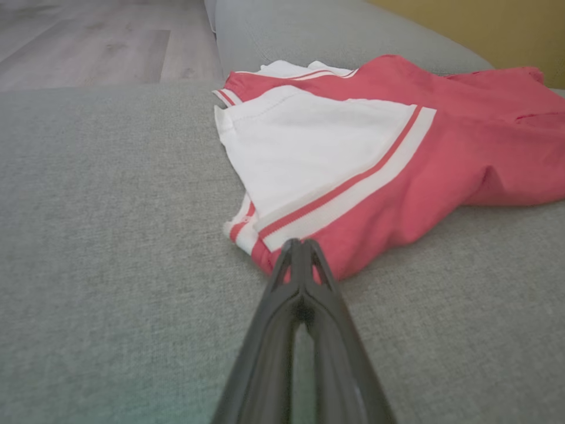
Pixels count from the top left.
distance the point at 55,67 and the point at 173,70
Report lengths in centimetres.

50.2

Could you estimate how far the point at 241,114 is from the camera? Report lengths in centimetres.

20.0

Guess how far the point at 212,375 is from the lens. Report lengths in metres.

0.092

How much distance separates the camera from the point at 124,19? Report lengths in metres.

2.035

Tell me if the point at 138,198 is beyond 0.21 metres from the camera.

no

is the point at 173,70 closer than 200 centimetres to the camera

yes

